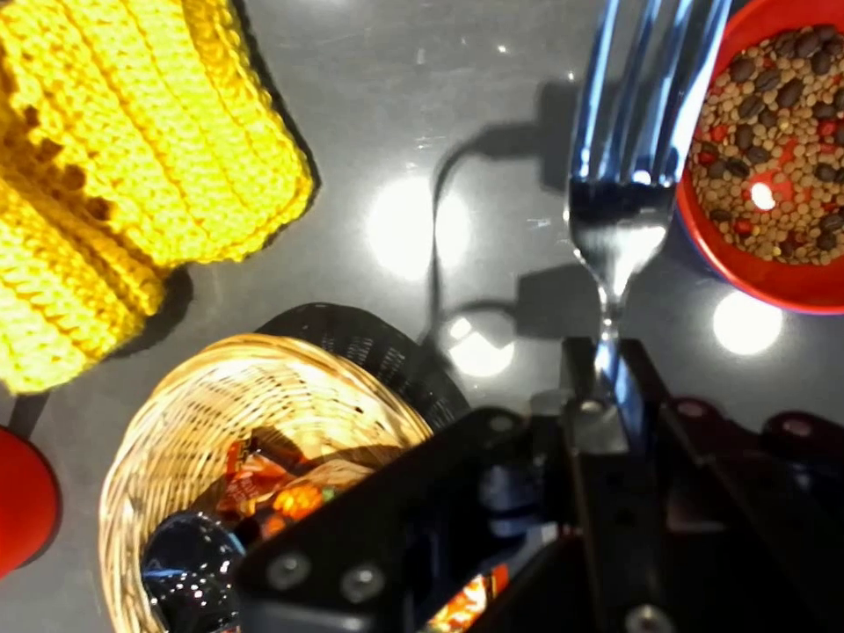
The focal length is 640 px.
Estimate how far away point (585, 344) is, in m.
0.162
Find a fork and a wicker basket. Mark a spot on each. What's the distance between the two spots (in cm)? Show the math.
Fork: at (621, 187), depth ≈ 14.9 cm
Wicker basket: at (262, 381), depth ≈ 29.9 cm
Gap across the image ≈ 14.8 cm
Depth gap = 29.9 − 14.9 = 15.0 cm
Total distance = √(gap across the image² + depth gap²) = √(14.8² + 15.0²) = 21.1 cm
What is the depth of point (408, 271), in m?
0.329
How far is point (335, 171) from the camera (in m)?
0.321
